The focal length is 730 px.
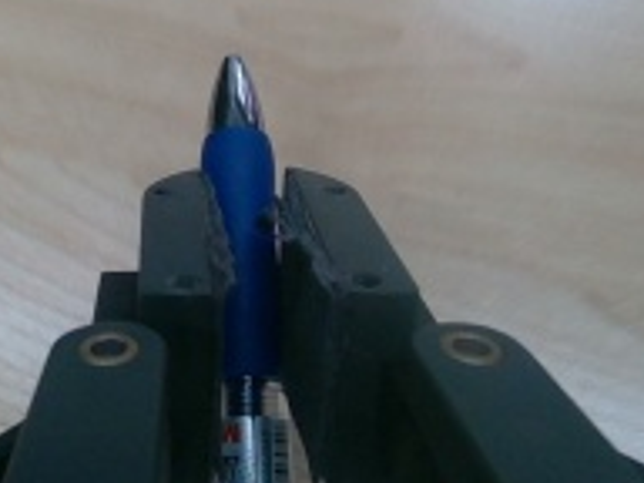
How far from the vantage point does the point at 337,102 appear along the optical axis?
0.15 meters

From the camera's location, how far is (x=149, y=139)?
0.14 m

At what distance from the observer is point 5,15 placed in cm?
15.9

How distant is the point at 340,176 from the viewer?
0.14 metres

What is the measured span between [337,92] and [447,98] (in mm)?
22

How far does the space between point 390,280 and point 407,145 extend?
7.2 centimetres

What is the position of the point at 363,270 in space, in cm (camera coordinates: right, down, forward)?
(0.4, 0.3, 8.2)

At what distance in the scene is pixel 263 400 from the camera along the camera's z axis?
0.316 ft

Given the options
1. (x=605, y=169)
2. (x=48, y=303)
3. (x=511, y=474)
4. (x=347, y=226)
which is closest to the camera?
(x=511, y=474)

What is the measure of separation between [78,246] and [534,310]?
82mm

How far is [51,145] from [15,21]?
0.126 feet

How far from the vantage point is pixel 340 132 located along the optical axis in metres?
0.15

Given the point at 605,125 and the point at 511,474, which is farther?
the point at 605,125

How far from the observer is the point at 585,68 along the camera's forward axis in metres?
0.16

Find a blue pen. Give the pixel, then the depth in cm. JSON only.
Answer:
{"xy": [243, 229], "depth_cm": 10.1}

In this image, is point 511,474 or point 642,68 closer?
point 511,474

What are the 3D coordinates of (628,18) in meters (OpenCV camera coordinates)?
(0.064, -0.048, 0.166)

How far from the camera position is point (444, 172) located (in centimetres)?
14.5
